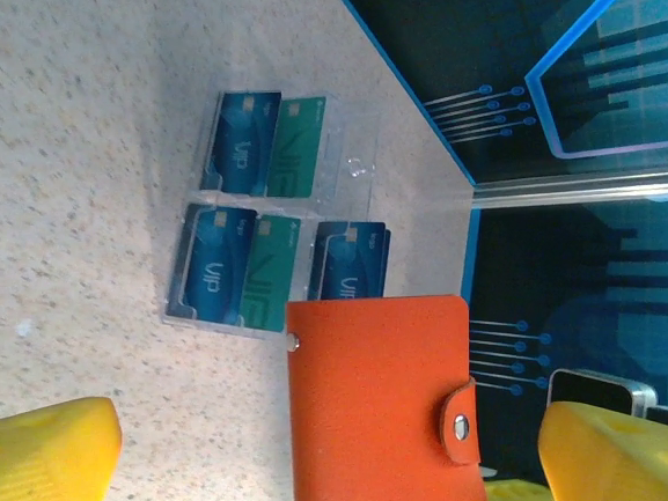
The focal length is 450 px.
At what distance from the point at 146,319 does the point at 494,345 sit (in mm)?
666

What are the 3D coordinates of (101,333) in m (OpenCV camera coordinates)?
(-0.150, 0.054, 0.284)

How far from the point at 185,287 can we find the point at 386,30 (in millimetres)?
435

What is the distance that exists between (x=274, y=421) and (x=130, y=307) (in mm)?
185

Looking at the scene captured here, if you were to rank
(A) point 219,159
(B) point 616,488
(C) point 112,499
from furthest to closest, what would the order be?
(A) point 219,159
(C) point 112,499
(B) point 616,488

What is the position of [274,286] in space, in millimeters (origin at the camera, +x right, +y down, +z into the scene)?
(-43, 26, 326)

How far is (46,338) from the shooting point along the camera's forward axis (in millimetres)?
258

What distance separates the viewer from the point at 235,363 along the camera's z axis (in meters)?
0.376

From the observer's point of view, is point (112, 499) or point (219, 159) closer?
point (112, 499)

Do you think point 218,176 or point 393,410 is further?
point 218,176

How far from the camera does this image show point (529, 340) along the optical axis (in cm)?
78.3

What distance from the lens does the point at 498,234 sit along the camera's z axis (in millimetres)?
885

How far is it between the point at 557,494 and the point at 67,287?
274 millimetres

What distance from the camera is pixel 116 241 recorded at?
0.293m

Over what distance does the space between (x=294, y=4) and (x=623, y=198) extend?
643mm

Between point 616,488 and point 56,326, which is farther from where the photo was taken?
point 56,326

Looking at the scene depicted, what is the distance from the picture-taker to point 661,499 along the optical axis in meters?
0.064

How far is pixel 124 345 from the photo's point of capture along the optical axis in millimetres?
296

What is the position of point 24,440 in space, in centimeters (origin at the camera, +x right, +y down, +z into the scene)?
(-4.8, 3.0, 6.8)

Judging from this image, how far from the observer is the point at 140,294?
0.307 metres

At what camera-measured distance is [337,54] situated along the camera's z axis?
504mm

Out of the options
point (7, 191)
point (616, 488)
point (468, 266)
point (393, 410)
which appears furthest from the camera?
point (468, 266)

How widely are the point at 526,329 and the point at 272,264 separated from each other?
613mm
